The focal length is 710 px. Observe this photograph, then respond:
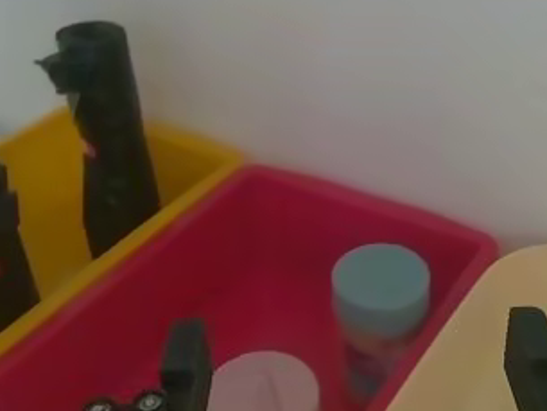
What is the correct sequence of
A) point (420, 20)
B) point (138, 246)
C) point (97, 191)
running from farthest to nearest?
point (97, 191), point (138, 246), point (420, 20)

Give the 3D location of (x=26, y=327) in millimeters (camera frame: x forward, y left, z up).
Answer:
(358, 122, -60)

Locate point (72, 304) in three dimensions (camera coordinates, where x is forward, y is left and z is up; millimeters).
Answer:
(371, 102, -51)

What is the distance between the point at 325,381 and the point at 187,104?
0.23 metres

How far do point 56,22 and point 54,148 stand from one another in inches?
3.89

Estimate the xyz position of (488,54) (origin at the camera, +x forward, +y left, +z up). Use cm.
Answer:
(35.2, -11.0, 7.7)

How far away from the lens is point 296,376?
0.986 ft

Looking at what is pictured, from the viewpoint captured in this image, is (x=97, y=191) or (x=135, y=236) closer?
(x=135, y=236)

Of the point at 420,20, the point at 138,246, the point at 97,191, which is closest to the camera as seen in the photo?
the point at 420,20

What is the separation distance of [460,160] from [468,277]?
0.07 meters

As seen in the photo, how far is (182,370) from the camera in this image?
160 mm

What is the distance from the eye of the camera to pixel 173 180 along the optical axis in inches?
20.17

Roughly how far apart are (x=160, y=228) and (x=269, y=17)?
0.14m

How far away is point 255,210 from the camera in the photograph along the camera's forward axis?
471 millimetres

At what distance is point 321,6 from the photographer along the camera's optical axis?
39.7 centimetres

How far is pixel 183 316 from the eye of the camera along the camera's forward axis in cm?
44.0

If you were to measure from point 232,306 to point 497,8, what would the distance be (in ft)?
0.79

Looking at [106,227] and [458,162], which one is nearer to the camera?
[458,162]

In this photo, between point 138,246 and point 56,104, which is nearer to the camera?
point 138,246

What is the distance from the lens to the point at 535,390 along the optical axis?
15.1 cm

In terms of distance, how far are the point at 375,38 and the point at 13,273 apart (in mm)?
243

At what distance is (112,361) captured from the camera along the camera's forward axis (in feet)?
1.30

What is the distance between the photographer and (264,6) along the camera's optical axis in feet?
1.39
